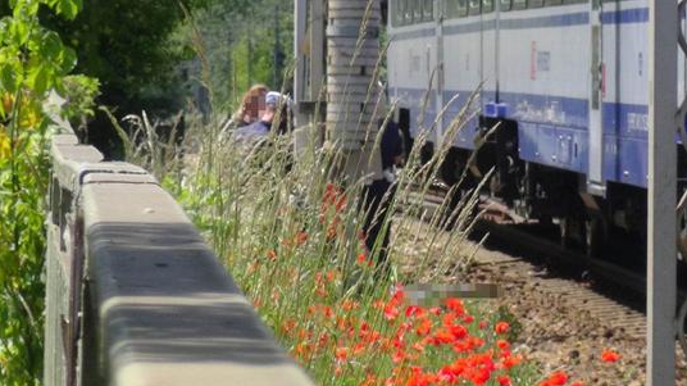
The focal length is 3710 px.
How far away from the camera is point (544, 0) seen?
2870cm

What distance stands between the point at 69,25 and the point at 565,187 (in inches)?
733

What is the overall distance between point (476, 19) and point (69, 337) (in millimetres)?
26589

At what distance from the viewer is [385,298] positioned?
13099 millimetres

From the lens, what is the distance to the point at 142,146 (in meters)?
17.3

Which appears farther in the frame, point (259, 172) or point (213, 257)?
point (259, 172)

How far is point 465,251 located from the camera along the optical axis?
15.4 m

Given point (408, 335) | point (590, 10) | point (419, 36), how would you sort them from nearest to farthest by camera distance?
point (408, 335) → point (590, 10) → point (419, 36)

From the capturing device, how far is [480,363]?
12.0 m

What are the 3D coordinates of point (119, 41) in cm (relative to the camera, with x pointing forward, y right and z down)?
(890, -54, -36)

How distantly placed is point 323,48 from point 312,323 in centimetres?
1194

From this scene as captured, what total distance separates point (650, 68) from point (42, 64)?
8.90ft

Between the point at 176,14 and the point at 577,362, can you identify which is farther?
the point at 577,362

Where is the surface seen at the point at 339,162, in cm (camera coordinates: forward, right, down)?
(1491, -2, -12)

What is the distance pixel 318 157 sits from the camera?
14001mm

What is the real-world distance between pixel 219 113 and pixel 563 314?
9259 mm

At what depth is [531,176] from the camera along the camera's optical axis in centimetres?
3199

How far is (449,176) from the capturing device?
4219 centimetres

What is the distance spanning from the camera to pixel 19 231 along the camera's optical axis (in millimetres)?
13138

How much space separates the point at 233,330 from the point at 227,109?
444 inches

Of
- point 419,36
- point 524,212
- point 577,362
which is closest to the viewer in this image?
point 577,362

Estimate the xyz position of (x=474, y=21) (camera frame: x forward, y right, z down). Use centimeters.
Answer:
(3450, 122, -160)
